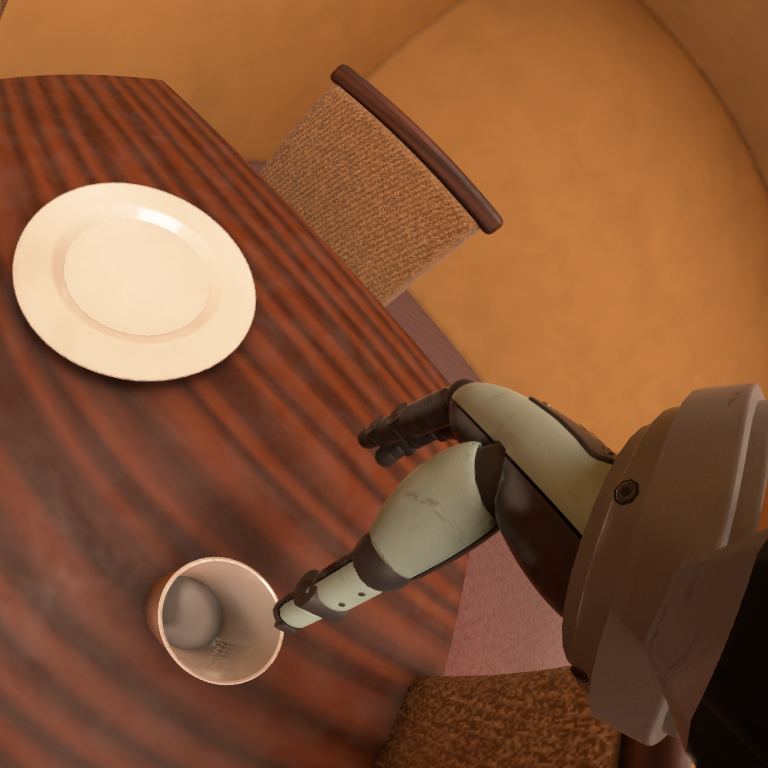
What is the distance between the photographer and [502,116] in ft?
6.20

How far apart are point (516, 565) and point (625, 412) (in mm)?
1828

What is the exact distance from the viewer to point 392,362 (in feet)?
1.74

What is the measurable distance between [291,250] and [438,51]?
261.7 centimetres

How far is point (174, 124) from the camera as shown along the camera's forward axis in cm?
41.6

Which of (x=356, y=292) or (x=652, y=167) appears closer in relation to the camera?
(x=356, y=292)

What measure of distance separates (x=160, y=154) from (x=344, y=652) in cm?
64.9

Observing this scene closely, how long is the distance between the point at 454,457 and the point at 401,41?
301.8 cm

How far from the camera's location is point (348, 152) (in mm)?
617

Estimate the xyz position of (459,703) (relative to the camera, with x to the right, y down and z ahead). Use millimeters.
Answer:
(64, 269, 204)

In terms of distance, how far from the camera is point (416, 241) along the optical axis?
68.1cm

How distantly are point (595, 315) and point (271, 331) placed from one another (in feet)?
9.10

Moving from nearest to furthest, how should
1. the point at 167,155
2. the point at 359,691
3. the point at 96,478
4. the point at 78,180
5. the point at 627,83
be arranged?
1. the point at 96,478
2. the point at 359,691
3. the point at 78,180
4. the point at 167,155
5. the point at 627,83

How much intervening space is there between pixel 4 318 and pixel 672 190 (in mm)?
3219

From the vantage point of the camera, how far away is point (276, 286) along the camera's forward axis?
0.42 meters

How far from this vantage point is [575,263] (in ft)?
7.47

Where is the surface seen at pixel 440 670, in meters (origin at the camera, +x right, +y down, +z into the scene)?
(0.061, 0.309, 0.286)

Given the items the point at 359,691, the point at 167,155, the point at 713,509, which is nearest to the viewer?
the point at 713,509

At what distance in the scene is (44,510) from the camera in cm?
13.6

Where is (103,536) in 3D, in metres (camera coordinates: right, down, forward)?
(-0.182, 0.099, 0.161)

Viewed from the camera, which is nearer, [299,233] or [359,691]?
[359,691]

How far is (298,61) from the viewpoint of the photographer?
4.505 ft
